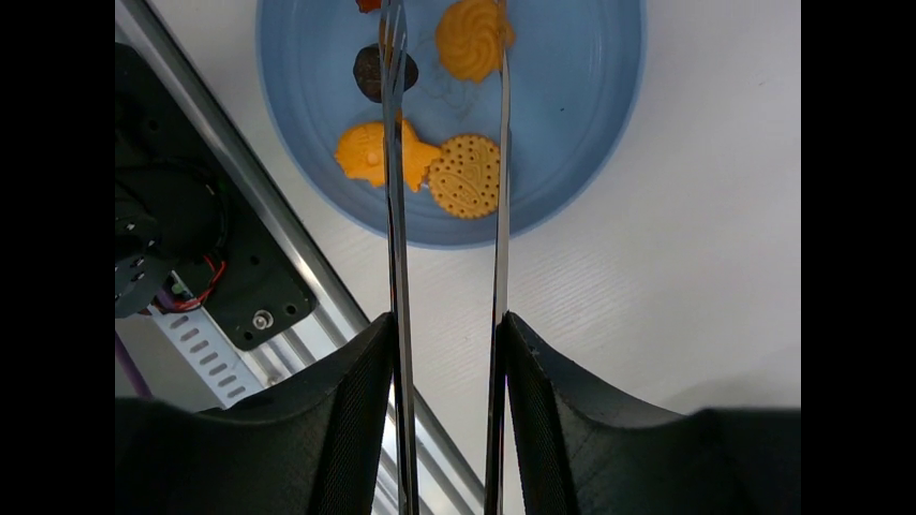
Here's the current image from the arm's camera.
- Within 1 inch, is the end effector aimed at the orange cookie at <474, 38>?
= no
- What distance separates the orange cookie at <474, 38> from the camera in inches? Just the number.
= 8.6
